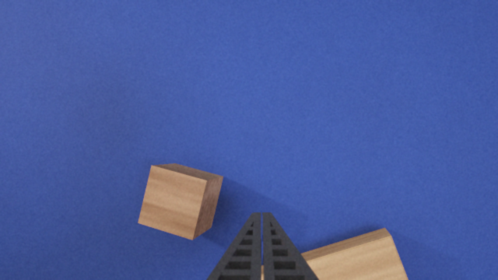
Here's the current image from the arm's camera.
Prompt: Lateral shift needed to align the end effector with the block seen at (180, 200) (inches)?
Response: Maybe 1.7 inches left.

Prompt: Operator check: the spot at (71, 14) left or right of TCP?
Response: Left.

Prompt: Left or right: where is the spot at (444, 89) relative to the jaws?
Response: Right for the spot at (444, 89).

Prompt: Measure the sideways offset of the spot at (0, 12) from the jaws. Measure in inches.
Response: That's 7.3 inches left.

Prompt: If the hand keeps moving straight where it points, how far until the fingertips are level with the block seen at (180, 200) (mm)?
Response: About 35 millimetres along the axis.

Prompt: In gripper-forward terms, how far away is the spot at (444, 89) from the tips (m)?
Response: Estimated 0.056 metres.

